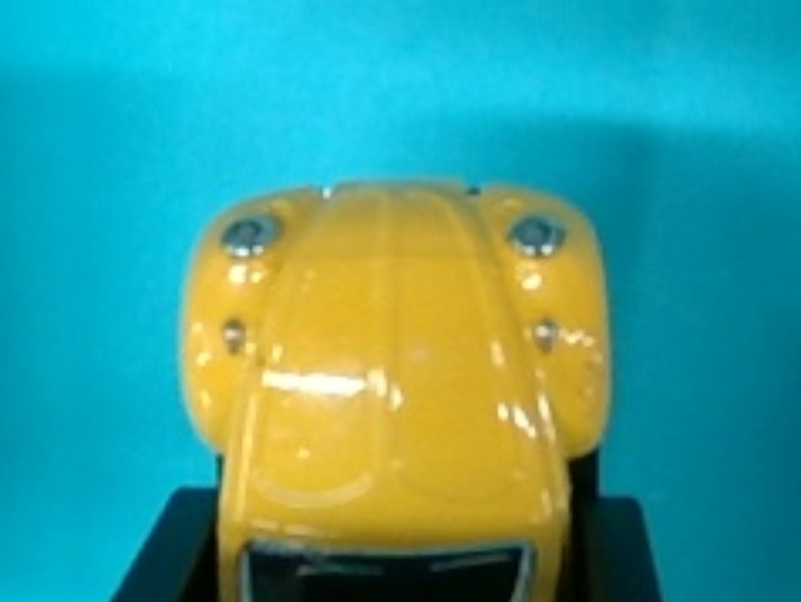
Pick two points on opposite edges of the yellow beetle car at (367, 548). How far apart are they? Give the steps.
Actual size ≈ 3.5 cm
Edge pixels: (220, 548), (563, 548)
Apparent size = 563 − 220 = 343 px
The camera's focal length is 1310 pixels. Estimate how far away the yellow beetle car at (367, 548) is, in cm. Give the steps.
Depth = focal length × actual size ÷ apparent size = 1310 × 3.5 ÷ 343 = 13.4 cm
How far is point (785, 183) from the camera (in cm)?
23.5
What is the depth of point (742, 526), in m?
0.250
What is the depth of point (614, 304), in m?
0.244
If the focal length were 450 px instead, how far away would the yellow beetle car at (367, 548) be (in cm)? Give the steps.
Depth = focal length × actual size ÷ apparent size = 450 × 3.5 ÷ 343 = 4.6 cm
